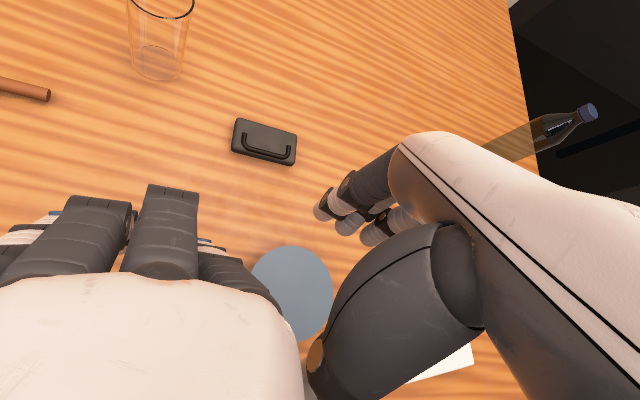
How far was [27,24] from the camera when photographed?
0.420 m

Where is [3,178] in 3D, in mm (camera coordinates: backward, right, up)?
(-365, -347, 24)

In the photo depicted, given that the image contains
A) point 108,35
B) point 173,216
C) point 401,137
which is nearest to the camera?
point 173,216

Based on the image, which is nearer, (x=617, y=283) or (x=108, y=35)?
(x=617, y=283)

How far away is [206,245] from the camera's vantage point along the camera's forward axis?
0.654ft

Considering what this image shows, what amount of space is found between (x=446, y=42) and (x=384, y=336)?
0.909m

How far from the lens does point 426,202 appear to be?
0.404 ft

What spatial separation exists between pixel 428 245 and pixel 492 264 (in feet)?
0.066

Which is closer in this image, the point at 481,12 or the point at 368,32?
the point at 368,32

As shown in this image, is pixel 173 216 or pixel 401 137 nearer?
pixel 173 216

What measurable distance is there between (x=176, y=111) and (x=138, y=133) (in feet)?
0.202

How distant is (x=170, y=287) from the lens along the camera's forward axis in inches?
3.57

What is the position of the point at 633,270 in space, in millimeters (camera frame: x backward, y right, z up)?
(-64, 60, -14)

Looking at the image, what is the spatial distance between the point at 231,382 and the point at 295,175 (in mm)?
462

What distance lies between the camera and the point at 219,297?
95 millimetres

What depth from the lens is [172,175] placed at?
44.7cm

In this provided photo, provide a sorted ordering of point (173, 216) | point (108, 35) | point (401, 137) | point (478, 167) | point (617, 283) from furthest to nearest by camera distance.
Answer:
point (401, 137), point (108, 35), point (173, 216), point (478, 167), point (617, 283)

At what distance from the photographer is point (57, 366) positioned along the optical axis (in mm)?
66

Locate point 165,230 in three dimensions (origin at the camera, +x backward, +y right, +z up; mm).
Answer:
(-120, -56, -11)

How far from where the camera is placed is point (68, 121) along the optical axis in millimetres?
410

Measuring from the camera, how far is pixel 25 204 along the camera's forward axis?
1.206 feet

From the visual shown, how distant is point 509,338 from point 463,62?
3.016 feet

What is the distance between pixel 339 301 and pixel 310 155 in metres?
0.452
